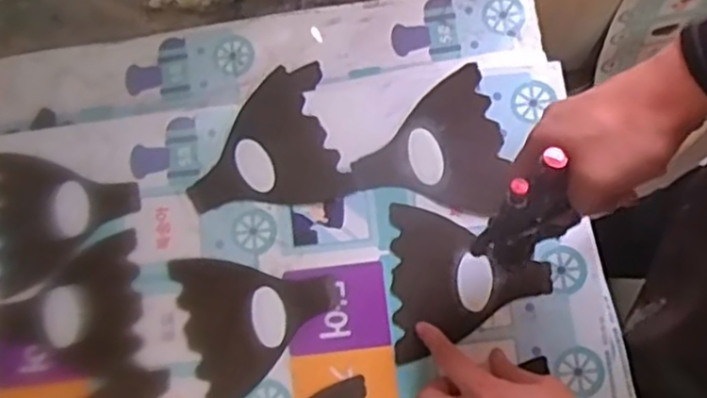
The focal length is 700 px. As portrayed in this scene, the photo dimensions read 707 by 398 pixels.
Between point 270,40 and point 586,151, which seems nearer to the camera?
point 586,151

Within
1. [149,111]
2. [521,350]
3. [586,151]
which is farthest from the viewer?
[149,111]

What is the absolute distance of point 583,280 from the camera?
0.570 m

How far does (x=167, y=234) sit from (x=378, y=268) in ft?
0.598

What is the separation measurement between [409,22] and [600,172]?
0.294 m

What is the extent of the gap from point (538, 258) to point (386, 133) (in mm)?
166

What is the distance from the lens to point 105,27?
26.20 inches

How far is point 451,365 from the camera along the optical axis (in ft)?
1.741

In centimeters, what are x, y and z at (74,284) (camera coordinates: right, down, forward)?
(-23.4, 7.2, 58.6)

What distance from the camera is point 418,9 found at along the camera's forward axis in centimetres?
64.3

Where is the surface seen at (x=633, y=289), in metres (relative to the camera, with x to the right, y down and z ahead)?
(0.449, 0.145, 1.121)

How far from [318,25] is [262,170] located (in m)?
0.149

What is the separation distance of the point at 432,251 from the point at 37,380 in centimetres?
34.5

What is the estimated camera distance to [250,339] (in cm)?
57.9

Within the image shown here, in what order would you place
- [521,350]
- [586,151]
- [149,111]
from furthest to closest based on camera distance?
1. [149,111]
2. [521,350]
3. [586,151]

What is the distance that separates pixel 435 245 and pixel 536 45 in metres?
0.206

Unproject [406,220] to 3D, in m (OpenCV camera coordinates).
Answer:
(0.045, 0.018, 0.594)

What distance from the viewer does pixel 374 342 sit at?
57.7 cm

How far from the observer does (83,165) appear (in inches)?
23.98

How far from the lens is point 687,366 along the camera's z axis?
21.08 inches

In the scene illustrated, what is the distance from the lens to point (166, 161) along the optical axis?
60.9 cm

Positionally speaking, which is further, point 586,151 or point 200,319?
point 200,319

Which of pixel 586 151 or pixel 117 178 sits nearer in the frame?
pixel 586 151
